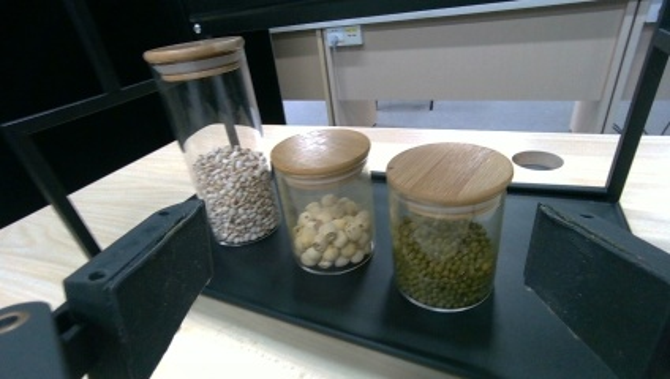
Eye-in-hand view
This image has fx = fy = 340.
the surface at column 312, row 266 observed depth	10 inches
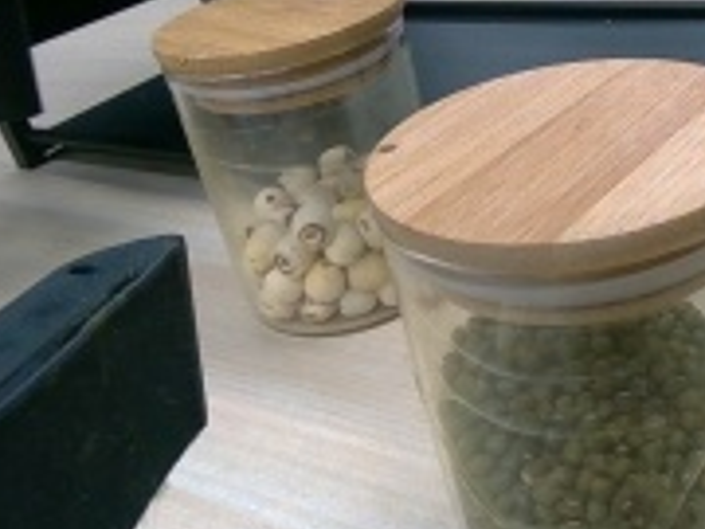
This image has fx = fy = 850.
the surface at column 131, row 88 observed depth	19 inches
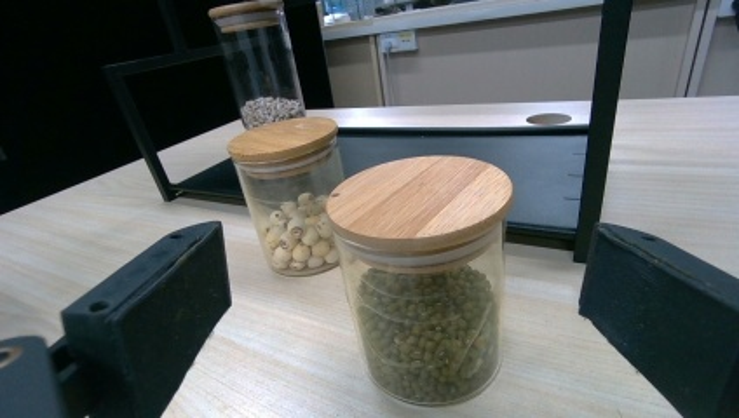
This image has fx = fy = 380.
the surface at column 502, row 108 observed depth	21 inches
